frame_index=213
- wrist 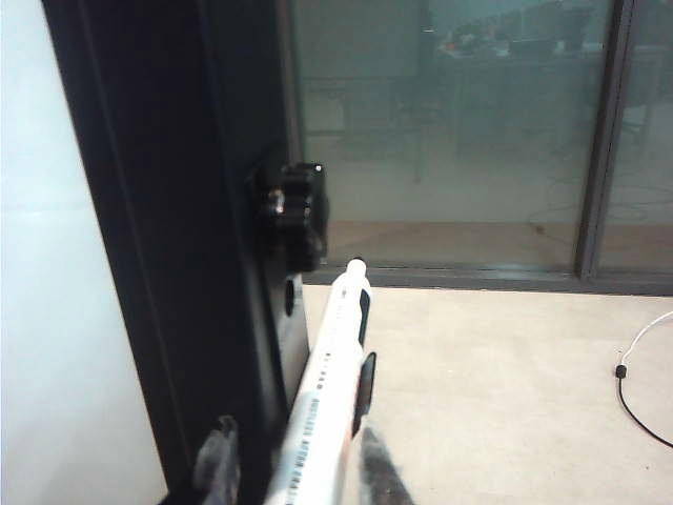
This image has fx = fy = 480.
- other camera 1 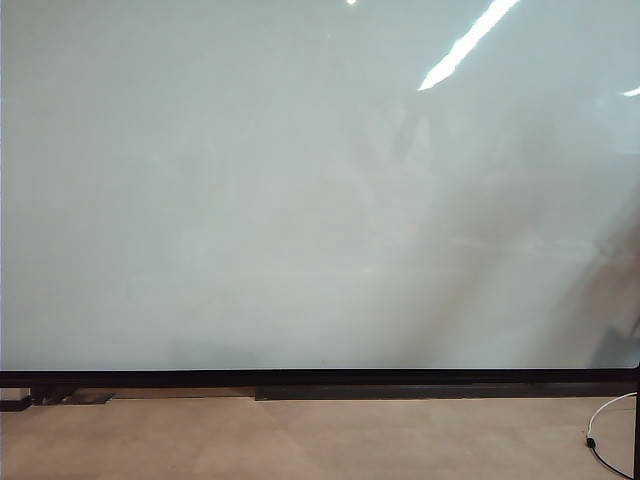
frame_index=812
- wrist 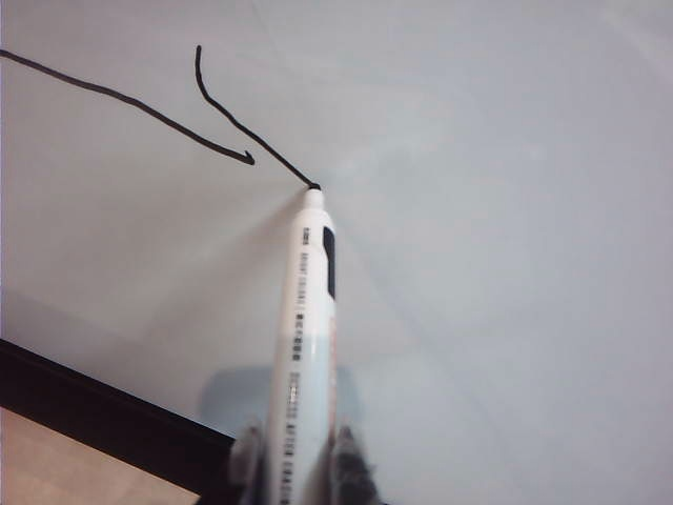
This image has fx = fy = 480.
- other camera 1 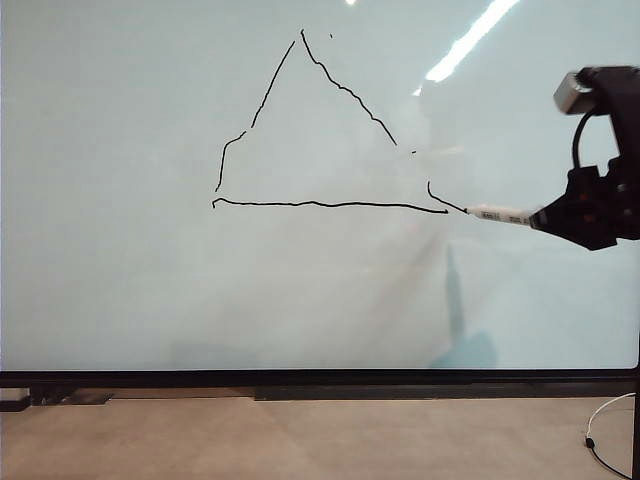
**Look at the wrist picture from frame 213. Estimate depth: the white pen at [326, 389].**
About 11.0cm

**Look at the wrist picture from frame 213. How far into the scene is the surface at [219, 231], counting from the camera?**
About 8.6cm

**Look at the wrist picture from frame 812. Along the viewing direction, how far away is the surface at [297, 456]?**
About 8.5cm

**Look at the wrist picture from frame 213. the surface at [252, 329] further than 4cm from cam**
Yes

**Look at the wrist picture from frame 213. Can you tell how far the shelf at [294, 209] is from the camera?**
About 9.1cm

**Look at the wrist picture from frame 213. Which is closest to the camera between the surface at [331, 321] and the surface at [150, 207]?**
The surface at [150, 207]

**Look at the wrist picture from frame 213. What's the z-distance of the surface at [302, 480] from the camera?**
About 8.9cm

